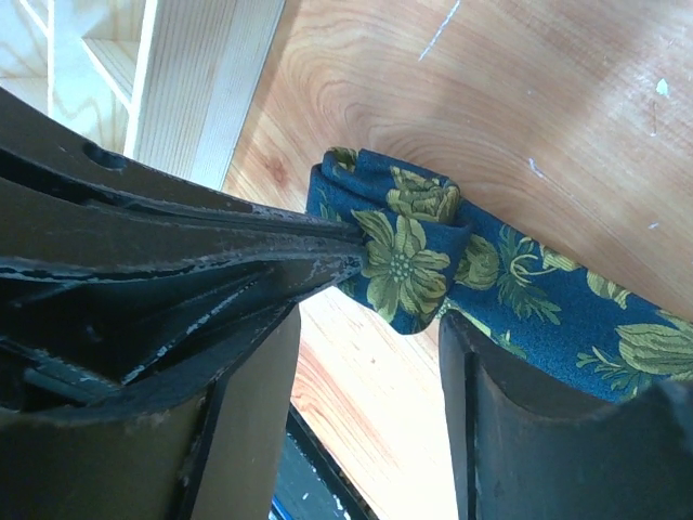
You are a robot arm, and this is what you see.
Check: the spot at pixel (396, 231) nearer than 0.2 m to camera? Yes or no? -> yes
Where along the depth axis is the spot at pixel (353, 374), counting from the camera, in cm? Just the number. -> 23
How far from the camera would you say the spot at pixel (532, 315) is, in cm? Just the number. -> 14
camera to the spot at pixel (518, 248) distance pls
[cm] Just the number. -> 15
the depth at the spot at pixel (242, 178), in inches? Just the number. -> 10
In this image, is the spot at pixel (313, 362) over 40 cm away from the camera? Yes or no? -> no
